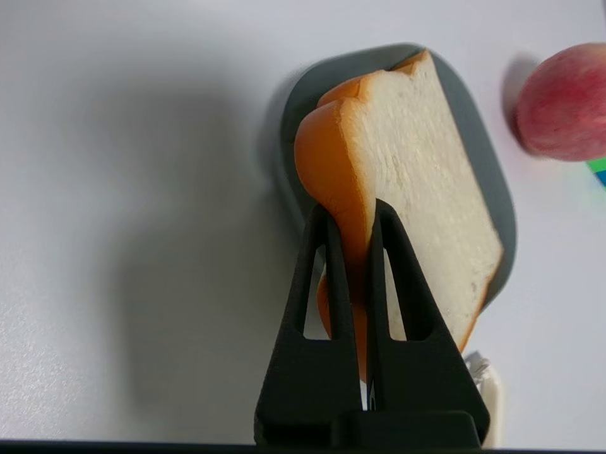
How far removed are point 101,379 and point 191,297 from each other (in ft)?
0.13

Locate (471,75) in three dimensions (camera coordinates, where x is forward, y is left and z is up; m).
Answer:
(0.291, -0.121, 0.108)

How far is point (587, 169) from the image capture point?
14.46 inches

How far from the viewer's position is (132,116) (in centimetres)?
15.5

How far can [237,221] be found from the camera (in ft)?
0.56

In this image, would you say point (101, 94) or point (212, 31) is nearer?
point (101, 94)

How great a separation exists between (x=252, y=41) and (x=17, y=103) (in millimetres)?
100

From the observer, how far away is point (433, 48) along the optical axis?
0.27 m

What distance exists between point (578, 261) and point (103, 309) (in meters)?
0.35

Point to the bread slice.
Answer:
(410, 182)

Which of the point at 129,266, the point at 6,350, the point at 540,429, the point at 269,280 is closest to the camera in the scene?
the point at 6,350

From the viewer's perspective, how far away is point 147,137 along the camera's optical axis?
0.16 m

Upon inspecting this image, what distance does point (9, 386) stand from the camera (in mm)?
123

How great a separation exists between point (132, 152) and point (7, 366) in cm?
7.9

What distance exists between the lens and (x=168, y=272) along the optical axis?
15.3cm

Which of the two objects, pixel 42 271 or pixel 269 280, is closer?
pixel 42 271

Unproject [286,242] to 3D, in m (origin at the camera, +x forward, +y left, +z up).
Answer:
(0.182, 0.007, -0.007)

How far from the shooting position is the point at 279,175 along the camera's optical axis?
0.607 feet
